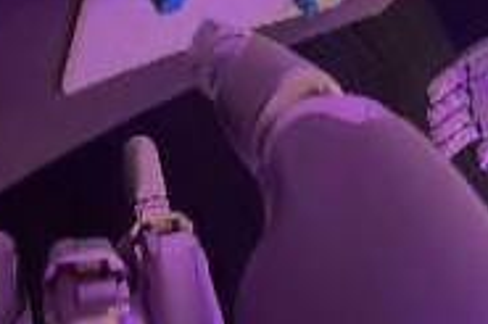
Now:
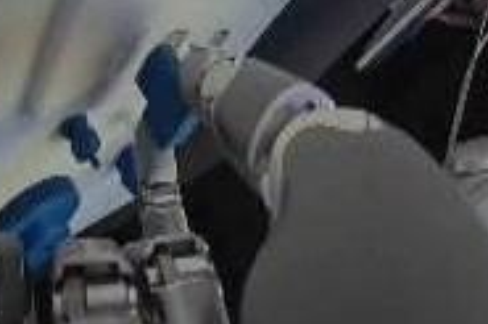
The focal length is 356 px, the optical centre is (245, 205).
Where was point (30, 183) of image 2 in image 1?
out of view
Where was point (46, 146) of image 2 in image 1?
out of view
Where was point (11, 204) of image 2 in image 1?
out of view
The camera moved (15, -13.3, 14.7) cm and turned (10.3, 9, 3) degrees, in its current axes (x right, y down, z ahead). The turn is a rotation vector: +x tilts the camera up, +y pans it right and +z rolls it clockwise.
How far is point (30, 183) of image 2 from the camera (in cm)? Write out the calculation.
In image 1: out of view, so can't triangulate
Estimated depth ≈ 15.9 cm
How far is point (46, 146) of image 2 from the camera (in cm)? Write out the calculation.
In image 1: out of view, so can't triangulate
Estimated depth ≈ 14.7 cm
